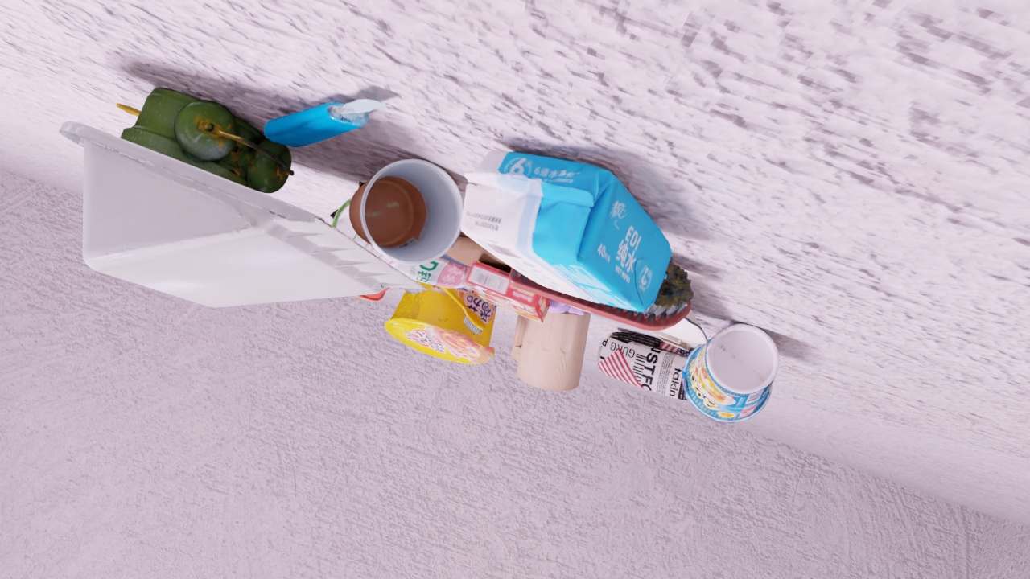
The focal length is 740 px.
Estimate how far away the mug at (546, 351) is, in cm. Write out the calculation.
Edge pixels: (550, 311), (550, 391)
Real size across the view: about 10.5 cm
Apparent size = 391 - 311 = 80 px
Distance from the camera = focal length * real size / apparent size = 740 * 10.5 / 80 = 97.1 cm
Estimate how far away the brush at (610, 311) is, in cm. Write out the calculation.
Edge pixels: (515, 286), (691, 310)
Real size across the view: about 14.1 cm
Apparent size = sqrt((691 - 515)^2 + (310 - 286)^2) = 178 px
Distance from the camera = focal length * real size / apparent size = 740 * 14.1 / 178 = 58.6 cm
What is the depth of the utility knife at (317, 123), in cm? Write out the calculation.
Edge pixels: (267, 139), (385, 103)
Real size across the view: about 8.3 cm
Apparent size = sqrt((385 - 267)^2 + (139 - 103)^2) = 123 px
Distance from the camera = focal length * real size / apparent size = 740 * 8.3 / 123 = 49.9 cm
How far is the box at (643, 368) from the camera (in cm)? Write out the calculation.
Edge pixels: (599, 348), (682, 375)
Real size across the view: about 12.8 cm
Apparent size = sqrt((682 - 599)^2 + (375 - 348)^2) = 87 px
Distance from the camera = focal length * real size / apparent size = 740 * 12.8 / 87 = 108.9 cm
